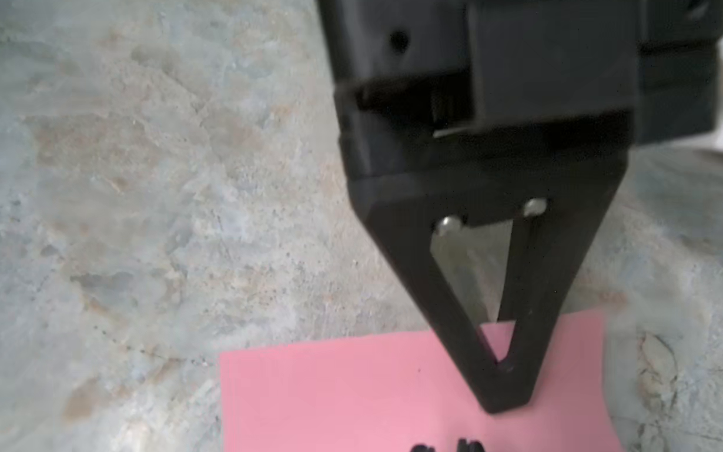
- What's the range from the camera to the spot at pixel [413, 375]? Tell me briefly.
- The spot at pixel [413, 375] sits 128 millimetres from the camera.
- depth check: the spot at pixel [3, 248] vs the spot at pixel [469, 213], which is farther
Use a full sentence.
- Of the spot at pixel [3, 248] and the spot at pixel [469, 213], the one sitting further away is the spot at pixel [3, 248].
- Camera-to-spot at pixel [372, 427] range? Use a full sentence.
- From the lens, the spot at pixel [372, 427] is about 120 millimetres away.
- Which object has the greater depth, the spot at pixel [80, 106] or the spot at pixel [710, 231]? Use a full sentence.
- Out of the spot at pixel [80, 106] and the spot at pixel [710, 231], the one further from the camera is the spot at pixel [80, 106].
- Say how far the spot at pixel [710, 231] is from the spot at pixel [80, 106]. Use a full sentence.
- A string stretched from the spot at pixel [710, 231] to the spot at pixel [80, 106] would measure 316 millimetres.
- Taking 70 millimetres as the threshold, is the spot at pixel [375, 314] beyond it from the camera? Reply YES or NO.
- YES
- Estimate how far the spot at pixel [372, 427] lies from the spot at pixel [469, 213] in the physical scene. Use a full sentence.
- Measured in 3D, the distance from the spot at pixel [469, 213] to the spot at pixel [372, 427] is 71 millimetres.
